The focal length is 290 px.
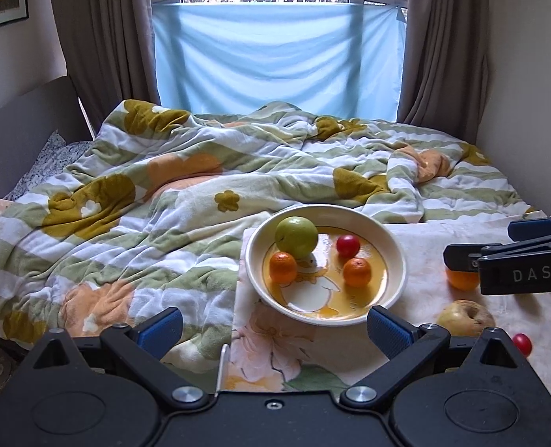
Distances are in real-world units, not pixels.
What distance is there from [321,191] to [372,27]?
106.8 cm

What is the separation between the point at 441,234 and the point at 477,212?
459 mm

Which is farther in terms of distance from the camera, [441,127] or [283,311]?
[441,127]

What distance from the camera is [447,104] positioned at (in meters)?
1.26

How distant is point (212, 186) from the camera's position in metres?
0.77

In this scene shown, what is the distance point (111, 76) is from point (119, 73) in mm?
40

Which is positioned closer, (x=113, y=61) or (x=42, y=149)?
(x=42, y=149)

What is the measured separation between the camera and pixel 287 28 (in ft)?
3.98

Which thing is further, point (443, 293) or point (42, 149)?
point (42, 149)

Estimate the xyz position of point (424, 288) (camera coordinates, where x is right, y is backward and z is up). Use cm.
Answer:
(19.1, -33.4, -8.1)

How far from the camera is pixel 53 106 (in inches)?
38.58

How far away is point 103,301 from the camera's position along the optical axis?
546 mm

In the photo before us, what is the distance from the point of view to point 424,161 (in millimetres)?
943

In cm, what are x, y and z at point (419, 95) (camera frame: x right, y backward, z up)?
(72.6, -126.3, 66.4)

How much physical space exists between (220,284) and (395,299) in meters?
0.35

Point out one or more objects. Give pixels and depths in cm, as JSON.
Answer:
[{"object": "bowl", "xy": [395, 251], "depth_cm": 35.0}]

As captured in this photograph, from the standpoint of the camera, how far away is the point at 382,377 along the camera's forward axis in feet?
0.21

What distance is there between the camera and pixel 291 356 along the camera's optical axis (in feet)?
0.90
